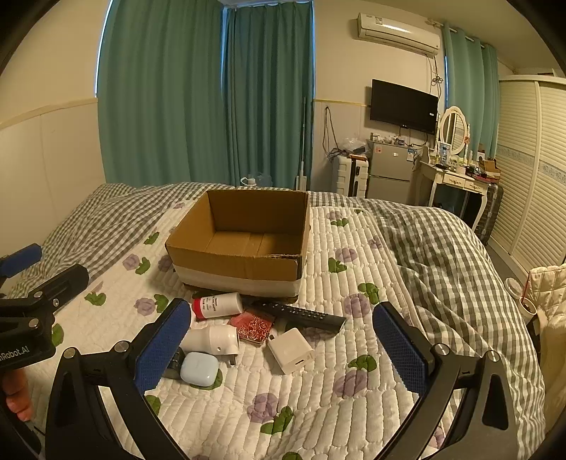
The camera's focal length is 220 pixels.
The black remote @ [301, 314] and the pale blue earbud case @ [199, 368]: which is further from the camera?
A: the black remote
B: the pale blue earbud case
Answer: A
What's the range from the camera to the red patterned card @ [254, 327]?
A: 20.2 centimeters
B: 31.6 centimeters
Answer: B
Which sits in front relative to the camera, the red cap @ [197, 308] or the white charger cube @ [291, 350]?
A: the red cap
B: the white charger cube
Answer: B
